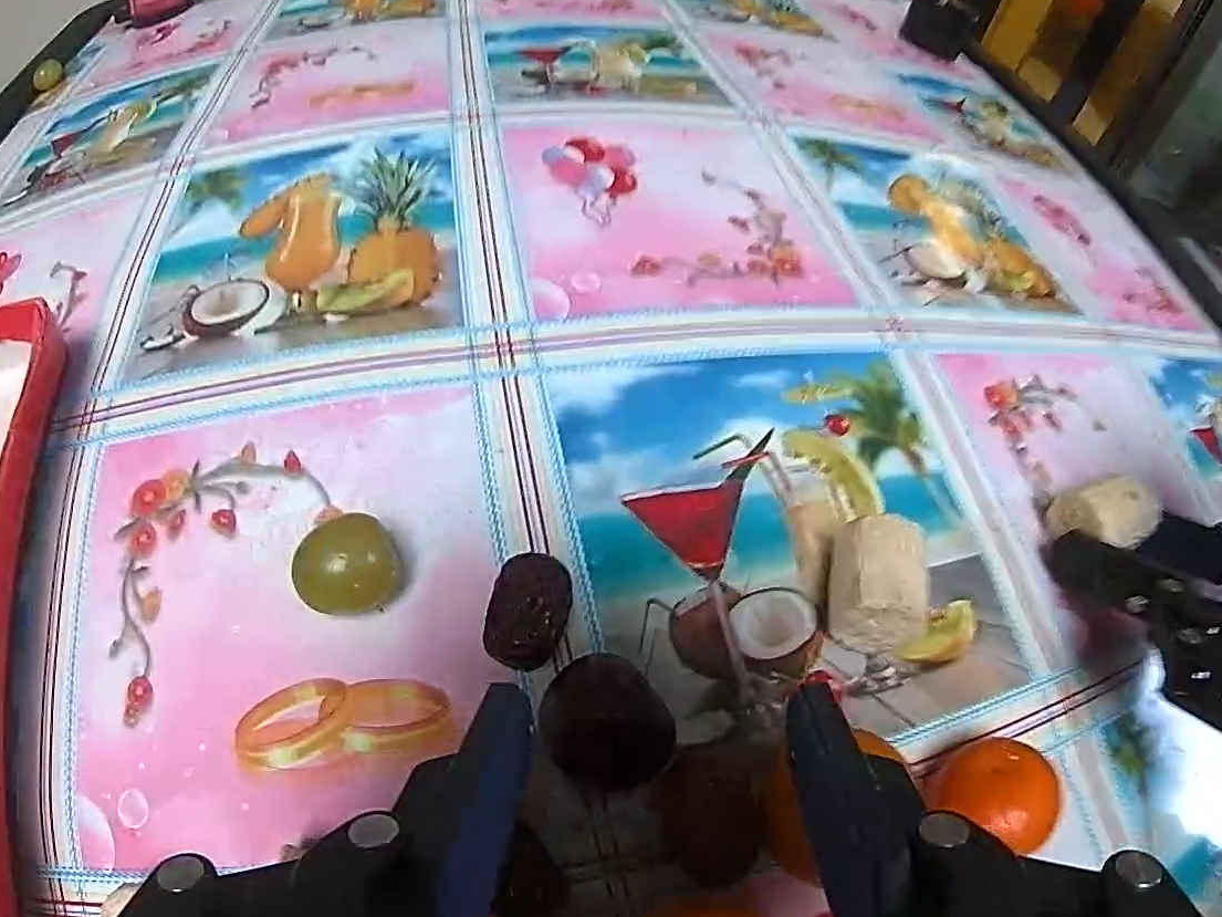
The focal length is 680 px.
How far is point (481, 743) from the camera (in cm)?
9.8
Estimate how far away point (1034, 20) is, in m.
0.958
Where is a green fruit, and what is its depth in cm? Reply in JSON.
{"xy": [344, 564], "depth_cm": 14.4}
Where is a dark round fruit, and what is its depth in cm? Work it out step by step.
Location: (602, 719)
Endpoints: (561, 670), (646, 781)
Span in the image = sqrt((646 - 561)**2 + (781 - 670)**2) = 140 px
Actual span ~ 3.0 cm
Depth = focal length * actual span / span in the image = 680 * 3.0 / 140 = 14.6 cm
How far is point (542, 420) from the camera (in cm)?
19.4
